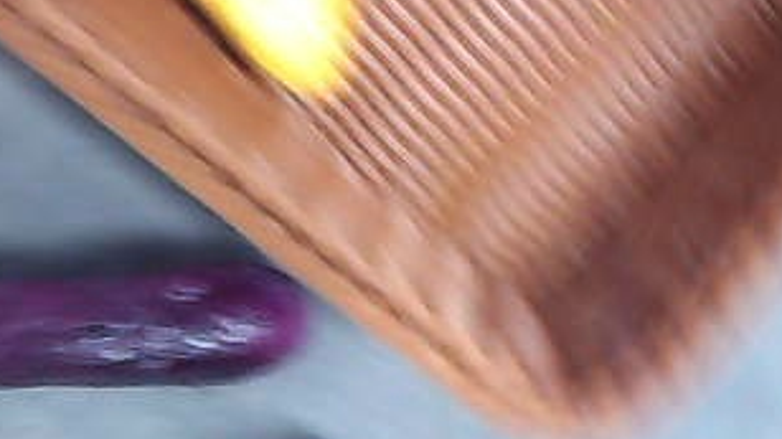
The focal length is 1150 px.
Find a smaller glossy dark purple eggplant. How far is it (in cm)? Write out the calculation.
Location: (201, 323)
Endpoints: (22, 280), (27, 384)
Span in the image = √((27 − 22)² + (384 − 280)²) = 104 px
Real span ≈ 3.2 cm
Depth = focal length × real span ÷ span in the image = 1150 × 3.2 ÷ 104 = 35.4 cm
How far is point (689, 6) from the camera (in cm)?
38.7
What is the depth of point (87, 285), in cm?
35.4
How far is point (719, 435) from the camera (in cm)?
42.3
